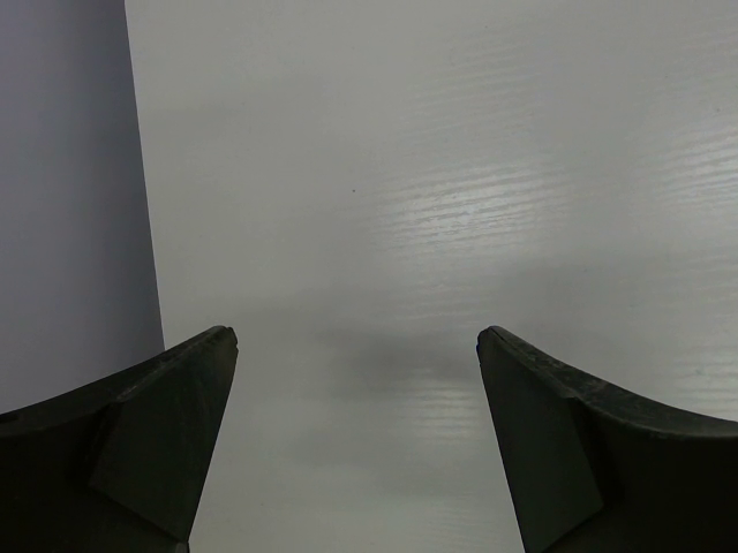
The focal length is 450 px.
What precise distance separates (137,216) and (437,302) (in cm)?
18.4

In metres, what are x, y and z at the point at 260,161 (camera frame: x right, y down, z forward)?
(-0.057, -0.062, 0.230)

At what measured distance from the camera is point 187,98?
24.1 cm

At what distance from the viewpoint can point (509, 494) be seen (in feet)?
0.67

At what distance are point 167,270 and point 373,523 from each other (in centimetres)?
17.3

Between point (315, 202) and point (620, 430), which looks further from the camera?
point (315, 202)

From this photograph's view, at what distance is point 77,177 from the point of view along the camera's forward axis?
0.25 metres

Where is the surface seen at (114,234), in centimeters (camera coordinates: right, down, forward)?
(-15.5, -2.9, 27.0)

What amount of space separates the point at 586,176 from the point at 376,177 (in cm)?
9.1

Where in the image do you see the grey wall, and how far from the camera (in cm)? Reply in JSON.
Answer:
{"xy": [69, 196], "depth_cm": 24.3}

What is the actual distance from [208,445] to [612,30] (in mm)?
212

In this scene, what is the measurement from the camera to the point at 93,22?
0.864 ft

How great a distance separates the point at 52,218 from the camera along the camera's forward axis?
0.23 m

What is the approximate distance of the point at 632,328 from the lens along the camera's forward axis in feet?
0.60

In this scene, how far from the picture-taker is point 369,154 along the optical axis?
0.21m

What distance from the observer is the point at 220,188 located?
9.37 inches

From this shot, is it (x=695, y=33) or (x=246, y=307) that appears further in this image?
(x=246, y=307)

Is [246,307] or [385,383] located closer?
[385,383]
